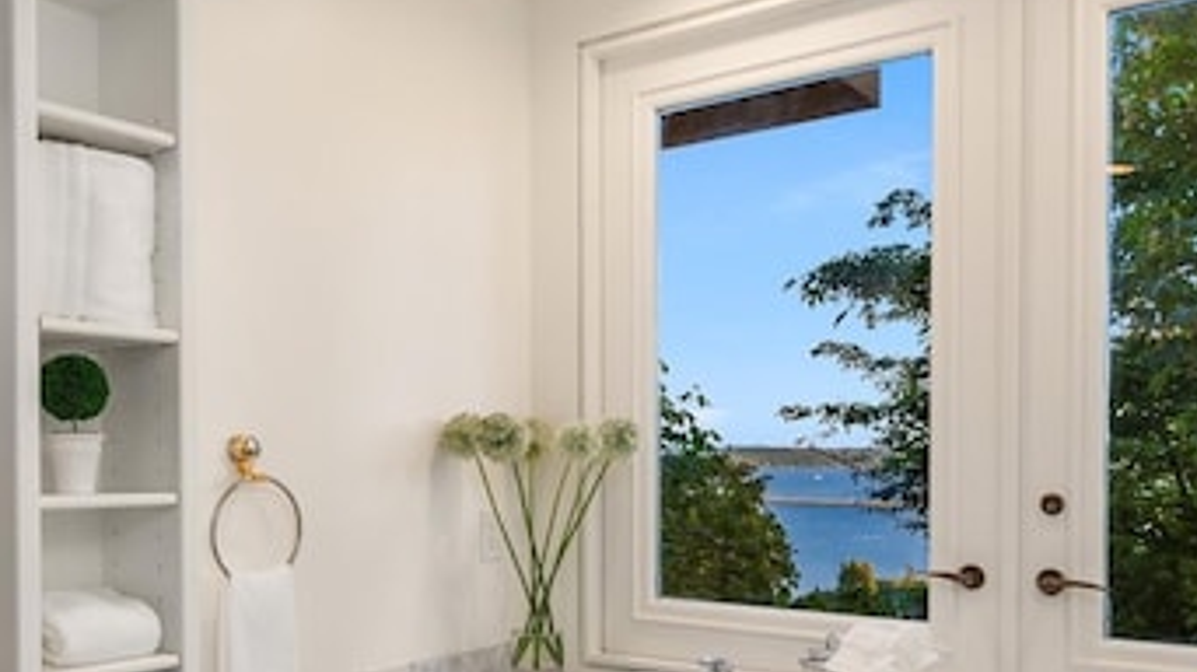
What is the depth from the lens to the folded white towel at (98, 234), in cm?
163.3
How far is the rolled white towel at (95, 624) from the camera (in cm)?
163.6
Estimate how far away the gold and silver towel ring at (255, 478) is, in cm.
209.4
